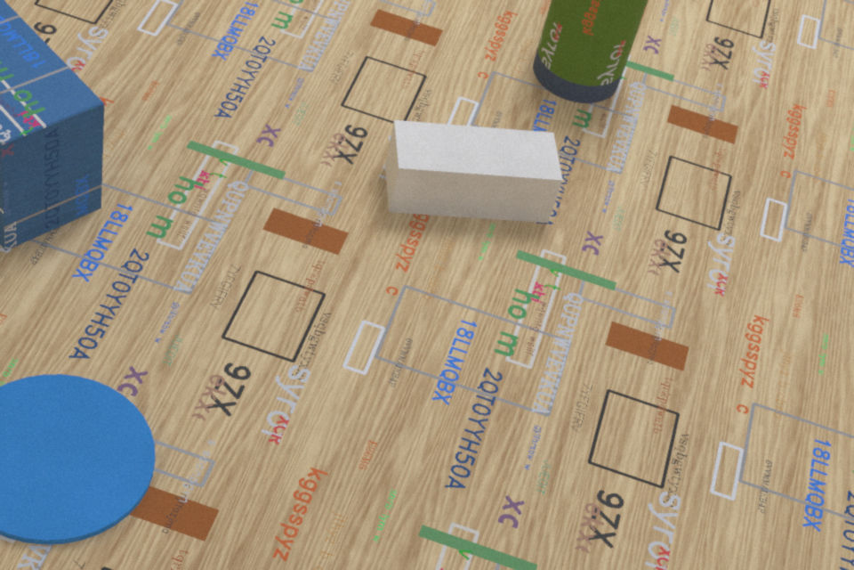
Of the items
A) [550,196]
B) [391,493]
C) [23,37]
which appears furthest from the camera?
[550,196]

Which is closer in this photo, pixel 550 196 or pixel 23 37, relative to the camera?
pixel 23 37

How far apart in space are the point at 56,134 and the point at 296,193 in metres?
0.156

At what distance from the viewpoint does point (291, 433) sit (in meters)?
0.790

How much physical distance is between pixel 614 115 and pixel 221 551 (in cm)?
41.5

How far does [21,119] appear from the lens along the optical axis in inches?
31.15

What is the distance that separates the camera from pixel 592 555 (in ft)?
2.534

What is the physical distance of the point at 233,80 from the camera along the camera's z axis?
37.75 inches

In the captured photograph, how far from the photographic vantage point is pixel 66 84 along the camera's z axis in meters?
0.814

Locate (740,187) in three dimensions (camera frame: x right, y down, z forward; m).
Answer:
(0.196, -0.061, 0.976)

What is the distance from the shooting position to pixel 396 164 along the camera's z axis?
89.0 cm

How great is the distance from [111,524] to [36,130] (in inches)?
8.05

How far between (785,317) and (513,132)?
192 millimetres

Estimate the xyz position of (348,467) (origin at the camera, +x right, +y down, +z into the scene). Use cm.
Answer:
(-4.0, 9.1, 78.2)

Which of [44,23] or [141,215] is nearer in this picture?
[141,215]

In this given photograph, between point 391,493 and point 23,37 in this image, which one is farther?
point 23,37

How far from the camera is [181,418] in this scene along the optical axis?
78.4cm

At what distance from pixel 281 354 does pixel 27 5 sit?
311 millimetres

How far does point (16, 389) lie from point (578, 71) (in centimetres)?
41.1

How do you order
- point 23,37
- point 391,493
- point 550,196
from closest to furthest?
point 391,493
point 23,37
point 550,196

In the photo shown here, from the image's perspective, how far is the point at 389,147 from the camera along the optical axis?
920mm

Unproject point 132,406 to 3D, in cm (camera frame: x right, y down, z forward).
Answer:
(-14.7, 6.1, 77.8)

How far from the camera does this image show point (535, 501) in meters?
0.788
